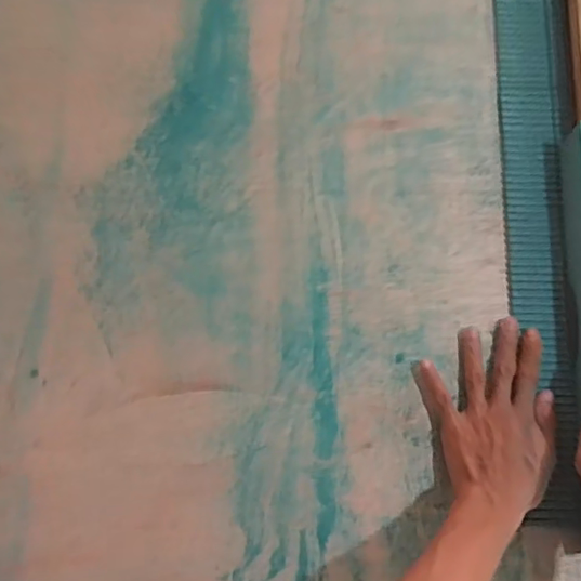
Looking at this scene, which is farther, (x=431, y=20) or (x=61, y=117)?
(x=431, y=20)

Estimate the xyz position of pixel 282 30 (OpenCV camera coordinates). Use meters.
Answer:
(-0.006, -0.265, 0.699)

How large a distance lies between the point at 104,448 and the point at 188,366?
108 millimetres

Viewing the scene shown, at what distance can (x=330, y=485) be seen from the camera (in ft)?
1.82

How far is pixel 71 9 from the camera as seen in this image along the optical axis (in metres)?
0.68

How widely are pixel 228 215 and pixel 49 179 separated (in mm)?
179

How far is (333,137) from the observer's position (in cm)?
66.1

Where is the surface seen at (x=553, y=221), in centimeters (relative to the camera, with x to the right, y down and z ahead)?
(26.4, -6.6, 63.1)

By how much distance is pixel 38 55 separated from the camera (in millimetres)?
666

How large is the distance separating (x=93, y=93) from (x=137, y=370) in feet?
0.93

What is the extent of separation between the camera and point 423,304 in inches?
24.05

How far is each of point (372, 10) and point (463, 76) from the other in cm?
11.9

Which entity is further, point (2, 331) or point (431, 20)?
point (431, 20)

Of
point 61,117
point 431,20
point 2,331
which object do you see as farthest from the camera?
point 431,20

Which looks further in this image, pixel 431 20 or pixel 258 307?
pixel 431 20

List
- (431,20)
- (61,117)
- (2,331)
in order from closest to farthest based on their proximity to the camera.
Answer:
(2,331) → (61,117) → (431,20)

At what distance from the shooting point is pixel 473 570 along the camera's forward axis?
1.394 feet

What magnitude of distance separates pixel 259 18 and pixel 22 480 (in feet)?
1.72

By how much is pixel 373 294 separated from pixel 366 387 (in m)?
0.09

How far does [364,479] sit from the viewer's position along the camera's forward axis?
55.5 cm

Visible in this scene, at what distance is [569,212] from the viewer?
0.62 meters

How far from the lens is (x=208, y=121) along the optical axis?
67.0 cm

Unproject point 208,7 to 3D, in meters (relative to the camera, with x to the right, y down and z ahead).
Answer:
(-0.085, -0.291, 0.709)
